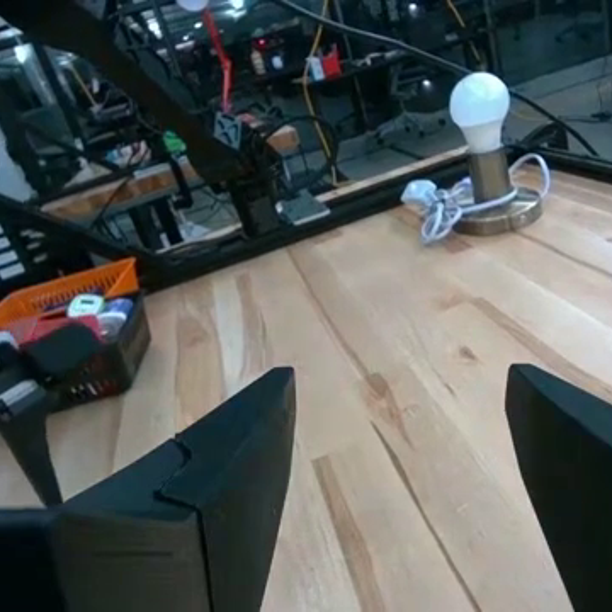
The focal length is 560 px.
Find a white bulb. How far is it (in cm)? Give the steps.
Location: (478, 96)
Endpoints: (479, 72), (479, 152)
Size in the image = 152 - 72 = 80 px
True size ≈ 8.1 cm
Distance = focal length × true size / size in the image = 560 × 8.1 / 80 = 56.7 cm
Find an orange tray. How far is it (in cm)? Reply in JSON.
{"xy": [119, 286], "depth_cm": 57.5}
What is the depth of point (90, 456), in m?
0.404
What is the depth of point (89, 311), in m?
0.486
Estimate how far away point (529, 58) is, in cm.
458.1
